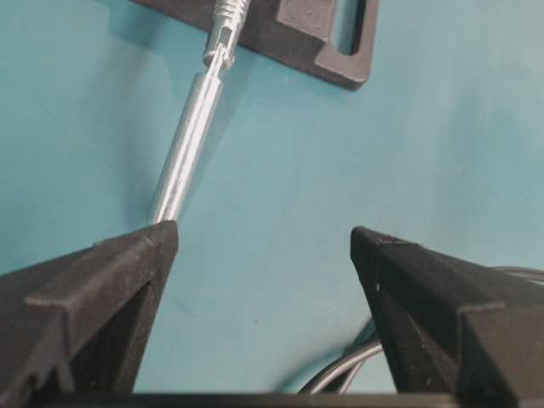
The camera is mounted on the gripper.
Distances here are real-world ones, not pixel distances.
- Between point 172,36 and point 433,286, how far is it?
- 7.4 inches.
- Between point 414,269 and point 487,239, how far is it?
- 7.5 inches.
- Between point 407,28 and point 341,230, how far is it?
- 5.5 inches.
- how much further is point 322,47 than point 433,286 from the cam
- 5.8 inches.
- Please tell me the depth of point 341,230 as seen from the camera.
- 10.0 inches.
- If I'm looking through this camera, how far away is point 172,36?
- 9.9 inches.
